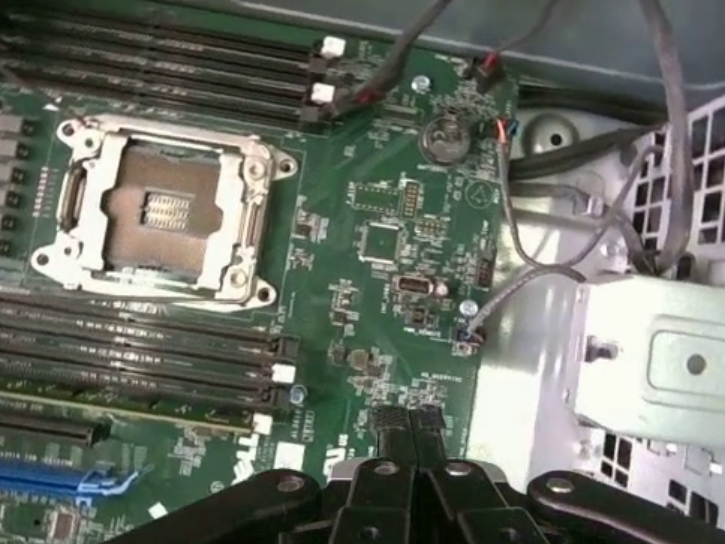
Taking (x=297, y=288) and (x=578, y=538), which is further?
(x=297, y=288)

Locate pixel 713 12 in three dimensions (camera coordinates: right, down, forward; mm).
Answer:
(123, -91, 199)

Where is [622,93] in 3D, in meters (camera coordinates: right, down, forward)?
(0.125, -0.086, 0.276)

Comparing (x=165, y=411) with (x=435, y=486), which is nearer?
(x=435, y=486)

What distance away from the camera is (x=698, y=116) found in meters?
0.231

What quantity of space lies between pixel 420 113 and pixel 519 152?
0.054 m

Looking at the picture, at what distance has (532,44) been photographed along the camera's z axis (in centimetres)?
24.6

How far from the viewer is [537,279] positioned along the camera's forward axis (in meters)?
0.264

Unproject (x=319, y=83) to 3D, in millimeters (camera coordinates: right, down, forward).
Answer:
(-18, -81, 249)

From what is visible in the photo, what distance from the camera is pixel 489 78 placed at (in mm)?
248

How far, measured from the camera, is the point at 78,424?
244 millimetres

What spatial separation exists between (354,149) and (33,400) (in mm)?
170

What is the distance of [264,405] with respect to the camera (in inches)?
9.47

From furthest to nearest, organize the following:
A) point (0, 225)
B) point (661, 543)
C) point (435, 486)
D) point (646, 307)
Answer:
point (0, 225) > point (646, 307) > point (435, 486) > point (661, 543)

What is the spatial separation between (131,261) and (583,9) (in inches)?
8.09

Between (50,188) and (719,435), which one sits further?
(50,188)

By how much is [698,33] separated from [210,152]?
0.199 m

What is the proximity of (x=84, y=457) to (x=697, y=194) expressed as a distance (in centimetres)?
26.9

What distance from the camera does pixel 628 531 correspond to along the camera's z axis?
0.090m

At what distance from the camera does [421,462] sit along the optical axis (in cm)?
12.3

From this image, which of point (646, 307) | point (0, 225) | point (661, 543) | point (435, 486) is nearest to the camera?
point (661, 543)

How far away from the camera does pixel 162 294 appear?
0.821ft

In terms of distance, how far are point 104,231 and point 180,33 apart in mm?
91
